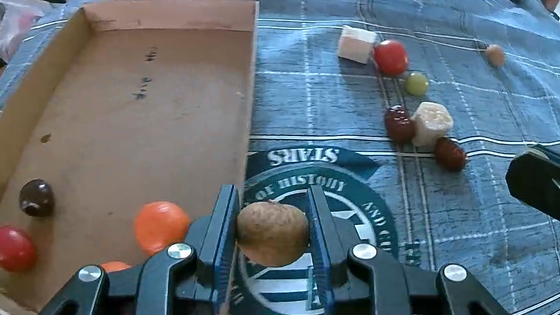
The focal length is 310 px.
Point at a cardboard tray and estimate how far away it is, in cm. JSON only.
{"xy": [131, 112], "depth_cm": 22.6}
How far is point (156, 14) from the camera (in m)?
0.290
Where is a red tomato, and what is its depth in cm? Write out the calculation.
Position in the image: (392, 60)
Edge pixels: (383, 41), (399, 75)
Apparent span = √((399 − 383)² + (75 − 41)²) = 38 px
Real span ≈ 3.4 cm
Depth = focal length × real span / apparent span = 310 × 3.4 / 38 = 27.7 cm
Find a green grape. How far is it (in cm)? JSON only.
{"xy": [416, 82], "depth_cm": 24.6}
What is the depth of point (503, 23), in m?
0.345
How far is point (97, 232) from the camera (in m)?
0.163
